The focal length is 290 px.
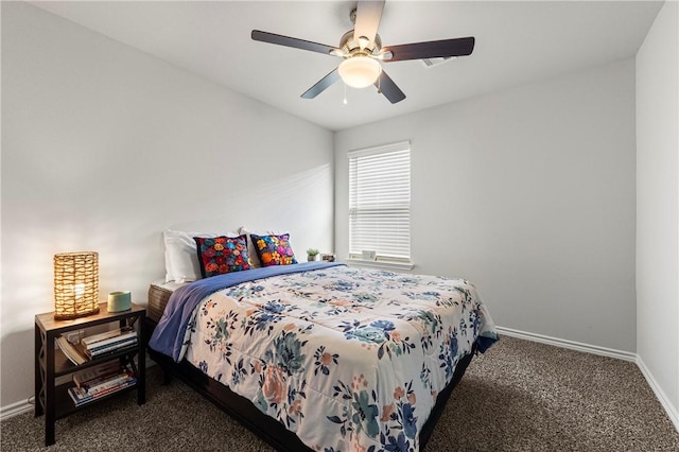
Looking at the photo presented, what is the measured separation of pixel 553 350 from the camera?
8.98ft

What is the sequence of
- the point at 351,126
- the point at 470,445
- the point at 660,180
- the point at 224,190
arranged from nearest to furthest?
the point at 470,445
the point at 660,180
the point at 224,190
the point at 351,126

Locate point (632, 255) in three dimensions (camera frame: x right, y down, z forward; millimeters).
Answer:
(2541, 253, 2537)

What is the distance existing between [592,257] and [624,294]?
0.38m

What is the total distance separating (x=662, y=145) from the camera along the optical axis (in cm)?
200

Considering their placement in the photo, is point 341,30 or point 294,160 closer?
point 341,30

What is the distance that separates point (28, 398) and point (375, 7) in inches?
124

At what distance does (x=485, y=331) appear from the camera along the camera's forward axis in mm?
2189

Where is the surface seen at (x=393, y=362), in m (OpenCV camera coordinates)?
(0.21, 0.54, 1.15)

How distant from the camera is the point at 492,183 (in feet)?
10.5

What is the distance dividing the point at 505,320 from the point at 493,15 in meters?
2.80

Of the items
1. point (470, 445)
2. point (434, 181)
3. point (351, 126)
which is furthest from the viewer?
point (351, 126)

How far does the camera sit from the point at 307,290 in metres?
2.02

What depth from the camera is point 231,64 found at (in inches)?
104

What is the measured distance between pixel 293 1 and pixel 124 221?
6.68ft

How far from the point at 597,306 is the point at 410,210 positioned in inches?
81.0

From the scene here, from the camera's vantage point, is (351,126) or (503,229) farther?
(351,126)

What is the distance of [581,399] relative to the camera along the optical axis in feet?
6.47

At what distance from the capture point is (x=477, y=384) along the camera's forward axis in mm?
2172

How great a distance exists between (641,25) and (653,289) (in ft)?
6.28

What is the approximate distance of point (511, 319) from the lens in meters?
3.10

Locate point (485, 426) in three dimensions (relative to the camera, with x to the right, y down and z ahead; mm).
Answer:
(858, 1177, 1724)
